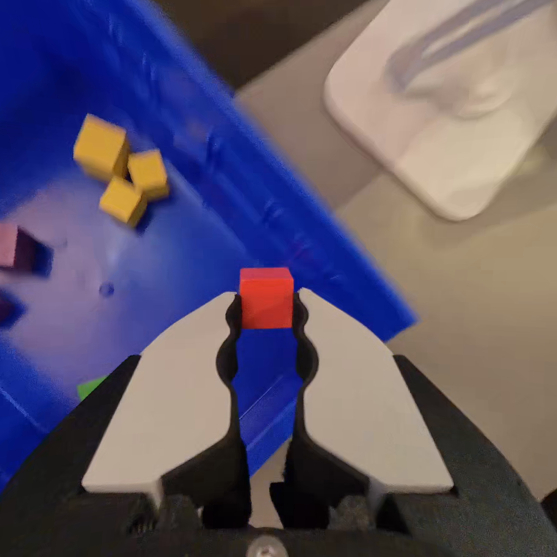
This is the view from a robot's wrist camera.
Prompt: how far away is the surface at (517, 122) from the small red wooden cube located at (266, 298)
Response: Estimated: 0.317 m.

Prompt: Is the small red wooden cube located at (266, 298) in excess of 0.09 m from the lens?
Response: Yep.

Prompt: More than 0.17 m between the camera and the surface at (102, 240)?
Response: Yep.

Prompt: What's the spatial distance between the surface at (484, 384) and the surface at (252, 68)?
Response: They're about 0.312 m apart.

Prompt: Determine whether the surface at (517, 122) or the surface at (159, 118) is closer to the camera.
Response: The surface at (159, 118) sits closer.

Prompt: The surface at (186, 128) and the surface at (484, 384): which one is nearer to the camera?
Response: It looks like the surface at (186, 128) is nearer.

